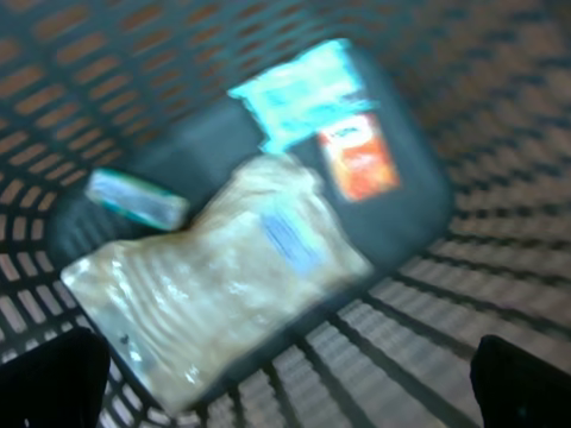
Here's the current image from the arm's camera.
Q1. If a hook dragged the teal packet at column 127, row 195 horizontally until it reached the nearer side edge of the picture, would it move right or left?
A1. Left.

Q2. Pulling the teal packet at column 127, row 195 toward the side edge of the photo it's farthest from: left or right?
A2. Right.

